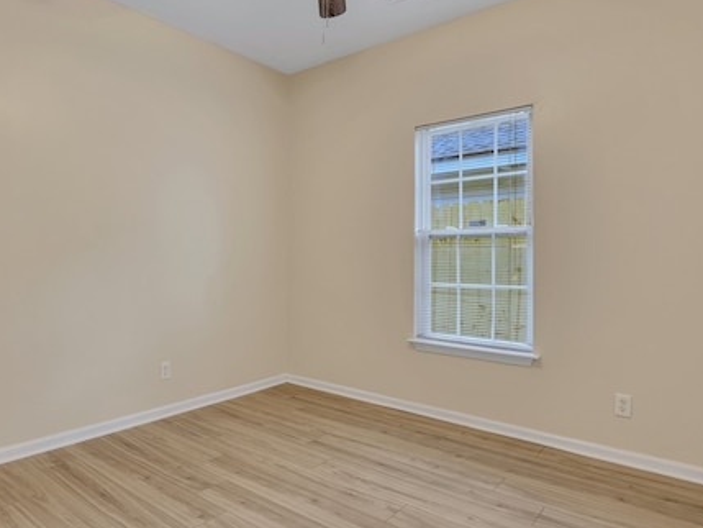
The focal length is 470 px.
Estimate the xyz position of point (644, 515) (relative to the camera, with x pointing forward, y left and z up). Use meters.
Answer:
(2.27, -1.31, -1.14)

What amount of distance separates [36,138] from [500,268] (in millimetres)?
3059

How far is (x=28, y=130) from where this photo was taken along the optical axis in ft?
8.52

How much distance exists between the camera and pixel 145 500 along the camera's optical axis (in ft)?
7.20

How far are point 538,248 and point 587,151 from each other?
2.08 ft

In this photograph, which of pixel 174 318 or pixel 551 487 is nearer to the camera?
pixel 551 487

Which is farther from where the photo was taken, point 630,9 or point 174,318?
point 174,318

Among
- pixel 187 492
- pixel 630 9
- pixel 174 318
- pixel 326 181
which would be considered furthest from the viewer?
pixel 326 181

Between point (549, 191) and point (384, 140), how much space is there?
4.29 ft

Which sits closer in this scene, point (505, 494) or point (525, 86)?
point (505, 494)

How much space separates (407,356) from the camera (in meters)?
3.64

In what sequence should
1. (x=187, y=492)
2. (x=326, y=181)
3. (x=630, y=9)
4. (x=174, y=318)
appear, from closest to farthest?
(x=187, y=492)
(x=630, y=9)
(x=174, y=318)
(x=326, y=181)

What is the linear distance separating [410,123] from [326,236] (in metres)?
1.16

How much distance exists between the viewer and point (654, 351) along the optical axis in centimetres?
276

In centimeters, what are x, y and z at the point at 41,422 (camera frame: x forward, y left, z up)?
(268, 188, -96)

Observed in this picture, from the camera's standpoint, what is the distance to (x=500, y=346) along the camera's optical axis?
328 centimetres

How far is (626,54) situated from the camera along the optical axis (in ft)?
9.20

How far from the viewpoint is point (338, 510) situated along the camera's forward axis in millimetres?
2195

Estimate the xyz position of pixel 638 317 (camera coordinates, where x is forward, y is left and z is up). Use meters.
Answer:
(2.80, -1.59, -0.30)

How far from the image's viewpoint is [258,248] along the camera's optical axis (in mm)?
4097

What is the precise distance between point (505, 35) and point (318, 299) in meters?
2.43

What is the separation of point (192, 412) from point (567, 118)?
324cm

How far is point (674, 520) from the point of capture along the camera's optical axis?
7.38ft
